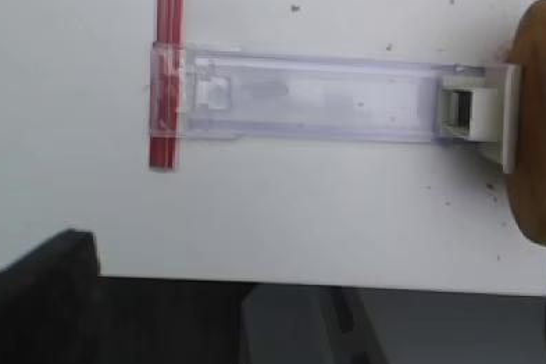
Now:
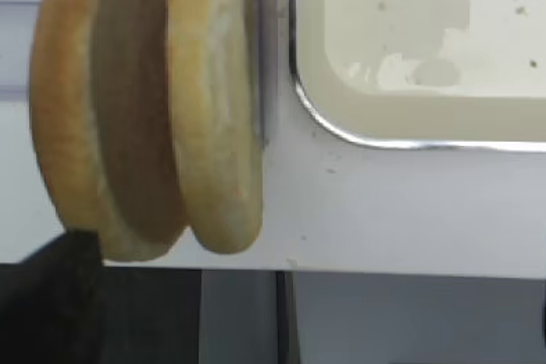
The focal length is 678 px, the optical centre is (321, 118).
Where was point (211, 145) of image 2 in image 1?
out of view
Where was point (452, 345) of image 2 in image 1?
out of view
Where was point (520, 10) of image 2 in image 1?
out of view
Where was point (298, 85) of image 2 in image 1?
out of view
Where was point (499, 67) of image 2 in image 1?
out of view
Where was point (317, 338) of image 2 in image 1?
out of view
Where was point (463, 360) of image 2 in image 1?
out of view
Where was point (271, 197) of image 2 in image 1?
out of view
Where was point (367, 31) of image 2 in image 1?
out of view
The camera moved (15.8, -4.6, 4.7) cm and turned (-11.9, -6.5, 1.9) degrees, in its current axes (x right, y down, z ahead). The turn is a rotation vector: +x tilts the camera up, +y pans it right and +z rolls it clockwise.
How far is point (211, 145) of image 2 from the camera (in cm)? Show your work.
Match in image 1: out of view, so can't triangulate
Depth: about 14.7 cm
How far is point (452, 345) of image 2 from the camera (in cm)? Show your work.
Match in image 1: out of view, so can't triangulate
Depth: about 49.9 cm
